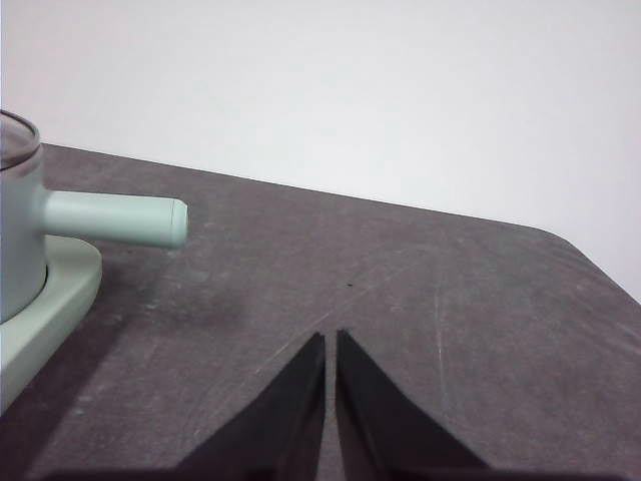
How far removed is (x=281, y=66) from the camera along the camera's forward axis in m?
0.664

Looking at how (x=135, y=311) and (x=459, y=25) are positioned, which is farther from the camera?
(x=459, y=25)

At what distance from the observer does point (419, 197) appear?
74.7cm

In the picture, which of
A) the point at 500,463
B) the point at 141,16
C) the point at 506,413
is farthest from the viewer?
the point at 141,16

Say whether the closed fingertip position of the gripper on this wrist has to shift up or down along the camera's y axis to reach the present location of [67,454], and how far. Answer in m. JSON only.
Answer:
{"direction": "down", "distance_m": 0.089}

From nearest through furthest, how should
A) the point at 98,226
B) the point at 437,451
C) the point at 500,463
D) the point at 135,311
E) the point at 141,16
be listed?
the point at 437,451 < the point at 98,226 < the point at 500,463 < the point at 135,311 < the point at 141,16

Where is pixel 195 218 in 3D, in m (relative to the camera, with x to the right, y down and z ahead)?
(-0.163, -0.025, 0.556)

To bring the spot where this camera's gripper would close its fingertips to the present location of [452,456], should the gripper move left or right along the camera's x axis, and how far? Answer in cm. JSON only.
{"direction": "right", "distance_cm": 1.8}

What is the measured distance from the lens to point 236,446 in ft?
0.236

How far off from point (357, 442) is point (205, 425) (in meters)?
0.226

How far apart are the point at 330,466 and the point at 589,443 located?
0.660 feet

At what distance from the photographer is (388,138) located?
708 mm

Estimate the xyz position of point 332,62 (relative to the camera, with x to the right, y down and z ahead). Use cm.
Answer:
(0.5, -25.8, 66.2)

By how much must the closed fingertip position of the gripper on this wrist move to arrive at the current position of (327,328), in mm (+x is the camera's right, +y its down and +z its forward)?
(-2, 50, 278)

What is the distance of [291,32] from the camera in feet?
2.115

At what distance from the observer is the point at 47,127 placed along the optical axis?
2.284 feet

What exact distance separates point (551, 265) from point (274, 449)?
2.151ft

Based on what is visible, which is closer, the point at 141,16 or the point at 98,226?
the point at 98,226

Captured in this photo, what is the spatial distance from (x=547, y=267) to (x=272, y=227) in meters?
0.385

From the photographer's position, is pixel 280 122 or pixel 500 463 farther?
pixel 280 122

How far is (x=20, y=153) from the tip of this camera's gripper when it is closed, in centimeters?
21.8

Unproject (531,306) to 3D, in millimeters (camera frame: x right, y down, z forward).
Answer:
(230, 76, 515)

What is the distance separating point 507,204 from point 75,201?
66.1 cm

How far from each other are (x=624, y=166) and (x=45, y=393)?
817 millimetres

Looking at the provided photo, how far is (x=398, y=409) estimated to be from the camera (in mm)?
82

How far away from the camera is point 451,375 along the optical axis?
0.375 m

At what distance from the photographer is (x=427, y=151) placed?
2.348ft
